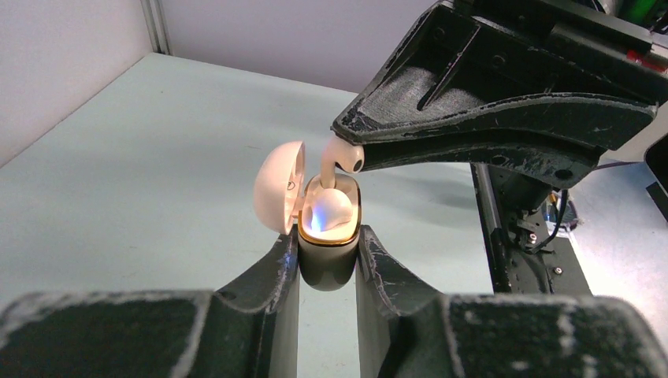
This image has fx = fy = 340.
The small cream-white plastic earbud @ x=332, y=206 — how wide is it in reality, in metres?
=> about 0.014 metres
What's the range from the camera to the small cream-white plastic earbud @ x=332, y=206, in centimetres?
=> about 12.1 centimetres
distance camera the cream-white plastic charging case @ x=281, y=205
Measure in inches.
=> about 4.6 inches
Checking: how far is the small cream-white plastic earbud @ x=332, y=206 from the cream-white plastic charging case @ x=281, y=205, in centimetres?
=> about 1.8 centimetres
